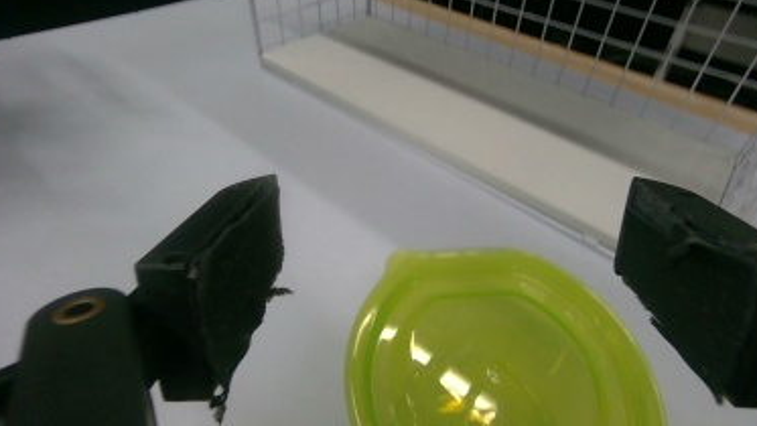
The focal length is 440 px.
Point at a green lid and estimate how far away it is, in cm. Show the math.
Location: (490, 345)
Opposite edges: (352, 337), (630, 337)
Size in the image = 630 − 352 = 278 px
Real size ≈ 10.1 cm
Depth = focal length × real size ÷ size in the image = 440 × 10.1 ÷ 278 = 16.0 cm
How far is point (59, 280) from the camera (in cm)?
23.5
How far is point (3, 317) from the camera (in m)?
0.217
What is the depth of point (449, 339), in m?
0.161
